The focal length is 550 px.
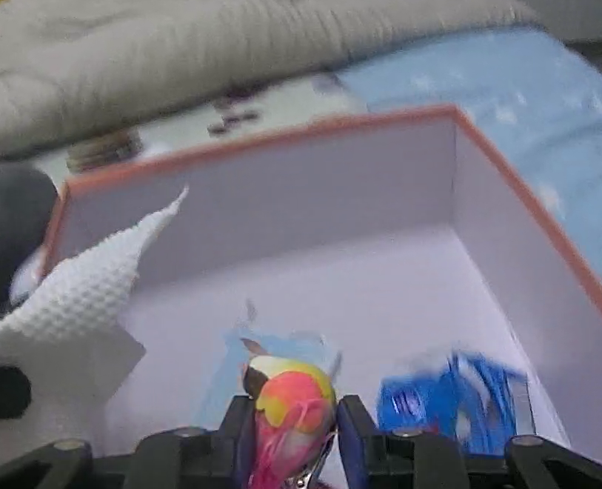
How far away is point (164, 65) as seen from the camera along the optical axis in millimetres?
637

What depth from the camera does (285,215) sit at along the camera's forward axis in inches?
17.17

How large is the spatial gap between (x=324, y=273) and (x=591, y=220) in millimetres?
255

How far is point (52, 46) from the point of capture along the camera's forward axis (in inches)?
28.99

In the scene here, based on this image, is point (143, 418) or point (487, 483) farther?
point (143, 418)

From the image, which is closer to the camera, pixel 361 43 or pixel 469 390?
pixel 469 390

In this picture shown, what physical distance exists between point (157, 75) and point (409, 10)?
15.41 inches

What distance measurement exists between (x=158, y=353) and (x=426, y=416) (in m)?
0.207

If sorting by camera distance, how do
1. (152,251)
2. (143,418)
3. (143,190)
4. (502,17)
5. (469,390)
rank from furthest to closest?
(502,17) > (152,251) > (143,190) > (143,418) > (469,390)

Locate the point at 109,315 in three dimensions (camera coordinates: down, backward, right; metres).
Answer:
(0.024, -0.182, -0.066)

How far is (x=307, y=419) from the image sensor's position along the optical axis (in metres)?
0.129

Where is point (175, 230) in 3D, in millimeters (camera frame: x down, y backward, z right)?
(-11, -424, -98)

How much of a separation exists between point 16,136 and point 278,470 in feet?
2.028

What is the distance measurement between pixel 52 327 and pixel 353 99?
537 millimetres

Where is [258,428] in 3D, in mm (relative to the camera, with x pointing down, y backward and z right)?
(45, -129, -10)

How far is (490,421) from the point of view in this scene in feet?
0.870

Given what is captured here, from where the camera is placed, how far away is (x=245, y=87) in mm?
695

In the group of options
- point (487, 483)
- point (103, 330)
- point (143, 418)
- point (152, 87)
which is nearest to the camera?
point (487, 483)

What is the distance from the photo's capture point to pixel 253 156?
0.399m

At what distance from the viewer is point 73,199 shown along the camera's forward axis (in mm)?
384

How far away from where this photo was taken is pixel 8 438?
0.158 meters

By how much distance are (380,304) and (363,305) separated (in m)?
0.014

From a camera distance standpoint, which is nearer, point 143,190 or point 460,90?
point 143,190
